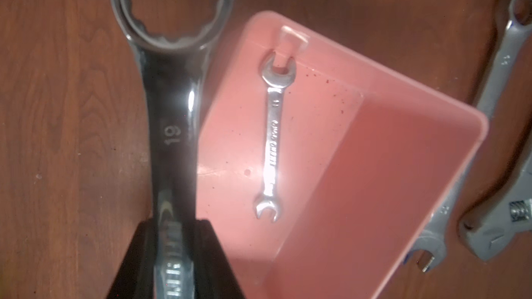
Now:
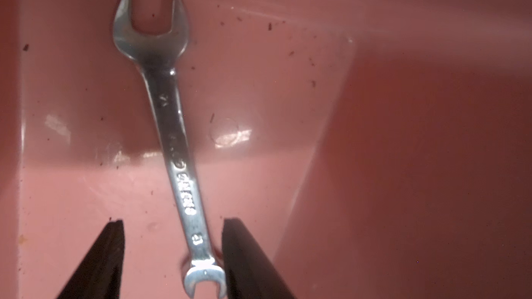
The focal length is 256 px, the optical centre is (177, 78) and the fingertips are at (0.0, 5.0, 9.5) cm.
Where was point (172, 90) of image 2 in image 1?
[280, 99]
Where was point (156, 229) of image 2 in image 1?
[248, 174]
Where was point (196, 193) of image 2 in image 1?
[273, 155]
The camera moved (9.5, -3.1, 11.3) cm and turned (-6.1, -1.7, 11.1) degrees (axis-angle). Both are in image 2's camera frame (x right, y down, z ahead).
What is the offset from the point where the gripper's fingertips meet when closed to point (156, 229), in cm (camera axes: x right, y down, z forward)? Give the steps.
In image 1: (248, 174)
Lens distortion: small
Corrected for the turn = (248, 174) rotated by (6.1, 1.7, -11.1) degrees = (268, 129)
Parallax in x = 268 - 156 = 112 px
Pixels from centre = 268 - 177 = 91 px
Depth = (focal length * move right - pixels from centre * move ahead) / parallax = (256 * 9.5 - 91 * 11.3) / 112 = (2432 - 1028.3) / 112 = 1403.7 / 112 = 12.5 cm
Right of the camera ~ -1.0 cm
Down from the camera ~ 6.9 cm
Offset = (right, down, depth) - fingertips = (-1.0, 6.9, 12.5) - (0.0, 5.0, 9.5) = (-1.0, 1.9, 3.0) cm
Is that point where the fingertips would close? no
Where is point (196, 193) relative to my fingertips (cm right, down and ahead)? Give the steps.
In image 1: (273, 155)
Lens distortion: small
Corrected for the turn = (273, 155) rotated by (6.1, 1.7, -11.1) degrees = (290, 107)
Parallax in x = 290 - 196 = 94 px
Pixels from centre = 290 - 177 = 113 px
Depth = (focal length * move right - pixels from centre * move ahead) / parallax = (256 * 9.5 - 113 * 11.3) / 94 = (2432 - 1276.9) / 94 = 1155.1 / 94 = 12.3 cm
Right of the camera ~ 0.9 cm
Down from the camera ~ 5.1 cm
Offset = (right, down, depth) - fingertips = (0.9, 5.1, 12.3) - (0.0, 5.0, 9.5) = (0.9, 0.1, 2.8) cm
Is that point where the fingertips would close? no
